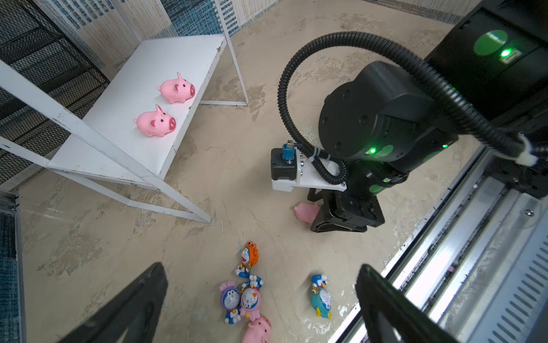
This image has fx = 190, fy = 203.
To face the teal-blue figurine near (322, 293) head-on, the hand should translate 84 millimetres to the right and 181 millimetres down.
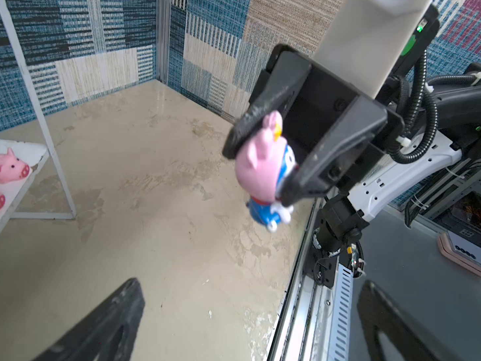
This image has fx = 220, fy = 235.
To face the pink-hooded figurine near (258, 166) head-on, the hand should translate 3 millimetres to the right and 46 millimetres up.
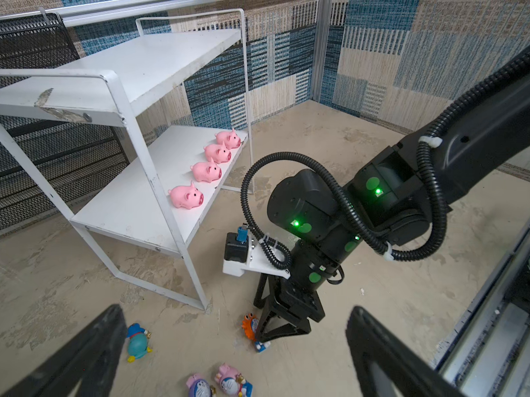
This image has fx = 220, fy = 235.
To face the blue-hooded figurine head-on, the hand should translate 152 millimetres to the left and 261 millimetres down.
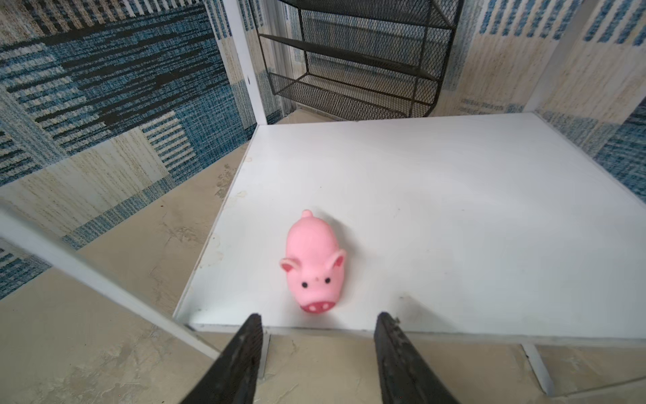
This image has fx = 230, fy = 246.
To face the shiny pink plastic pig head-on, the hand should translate 2 millimetres to the left and 9 millimetres up.
